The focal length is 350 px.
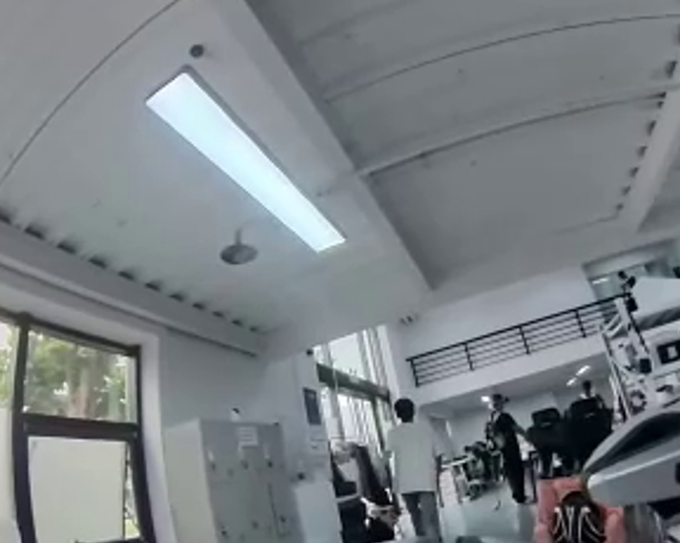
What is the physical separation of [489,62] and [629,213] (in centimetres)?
204.9

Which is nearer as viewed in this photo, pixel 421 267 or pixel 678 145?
pixel 678 145

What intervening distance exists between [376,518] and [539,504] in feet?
7.550

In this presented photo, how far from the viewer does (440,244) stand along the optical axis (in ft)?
9.530

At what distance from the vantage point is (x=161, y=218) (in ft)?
7.344

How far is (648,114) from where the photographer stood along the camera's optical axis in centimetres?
173.2

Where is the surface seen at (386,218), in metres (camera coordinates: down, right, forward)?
(-0.332, 0.275, 2.245)

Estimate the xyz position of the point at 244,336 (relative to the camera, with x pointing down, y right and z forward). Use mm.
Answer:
(622, -971, 3636)

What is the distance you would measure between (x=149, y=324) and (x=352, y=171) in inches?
79.46

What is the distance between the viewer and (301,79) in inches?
57.44

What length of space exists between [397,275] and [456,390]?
2608 mm

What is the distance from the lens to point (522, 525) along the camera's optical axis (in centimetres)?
286.1

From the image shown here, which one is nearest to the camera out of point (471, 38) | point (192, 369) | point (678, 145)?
point (471, 38)

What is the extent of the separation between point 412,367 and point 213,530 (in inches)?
156.60

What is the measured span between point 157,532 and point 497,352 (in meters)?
4.683

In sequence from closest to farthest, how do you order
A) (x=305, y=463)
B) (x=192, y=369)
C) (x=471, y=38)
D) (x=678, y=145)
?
(x=471, y=38) < (x=678, y=145) < (x=192, y=369) < (x=305, y=463)

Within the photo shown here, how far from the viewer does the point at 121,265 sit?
252.8cm

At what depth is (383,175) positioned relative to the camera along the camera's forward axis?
2.210 m

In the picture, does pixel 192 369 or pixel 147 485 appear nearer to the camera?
pixel 147 485

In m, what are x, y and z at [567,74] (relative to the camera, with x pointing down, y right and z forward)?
(-1.119, 1.104, 1.597)

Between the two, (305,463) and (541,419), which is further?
(305,463)

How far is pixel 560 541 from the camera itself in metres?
1.531

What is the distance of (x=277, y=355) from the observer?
146.20 inches
